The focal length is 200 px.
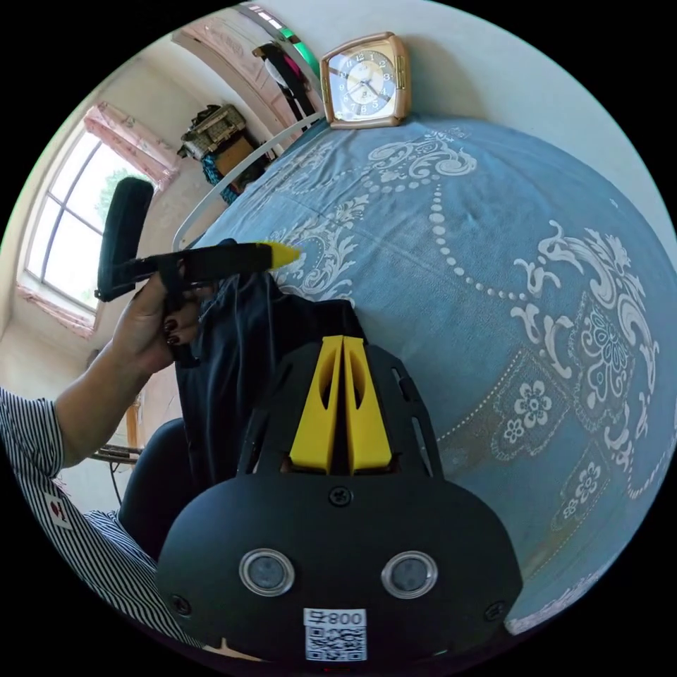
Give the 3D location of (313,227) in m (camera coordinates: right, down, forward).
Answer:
(-0.050, -0.211, 0.316)

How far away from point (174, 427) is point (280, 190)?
2.132 ft

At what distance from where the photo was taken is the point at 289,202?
0.40 m

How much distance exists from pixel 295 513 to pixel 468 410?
0.541ft

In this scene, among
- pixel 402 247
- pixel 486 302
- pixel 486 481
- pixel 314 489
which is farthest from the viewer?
pixel 402 247

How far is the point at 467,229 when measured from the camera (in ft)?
0.64

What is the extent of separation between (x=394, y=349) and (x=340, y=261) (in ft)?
0.49

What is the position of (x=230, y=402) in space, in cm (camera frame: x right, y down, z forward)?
(-16.5, 8.3, 26.0)

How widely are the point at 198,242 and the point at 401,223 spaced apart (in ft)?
2.72

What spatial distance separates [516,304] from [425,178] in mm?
262

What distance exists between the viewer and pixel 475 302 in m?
0.17

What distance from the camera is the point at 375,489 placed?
0.05 metres

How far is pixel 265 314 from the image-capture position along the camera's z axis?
0.874 ft

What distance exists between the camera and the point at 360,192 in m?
0.30

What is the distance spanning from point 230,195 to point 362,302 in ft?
8.13

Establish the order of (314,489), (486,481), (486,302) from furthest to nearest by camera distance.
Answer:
(486,302)
(486,481)
(314,489)

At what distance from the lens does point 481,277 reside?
17.4 cm

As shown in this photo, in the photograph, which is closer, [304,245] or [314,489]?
[314,489]

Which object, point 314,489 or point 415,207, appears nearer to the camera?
point 314,489

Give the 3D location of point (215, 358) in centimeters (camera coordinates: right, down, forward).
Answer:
(-20.7, 2.1, 28.8)

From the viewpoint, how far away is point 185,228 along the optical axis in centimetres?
57.8

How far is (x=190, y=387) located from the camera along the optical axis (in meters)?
0.29
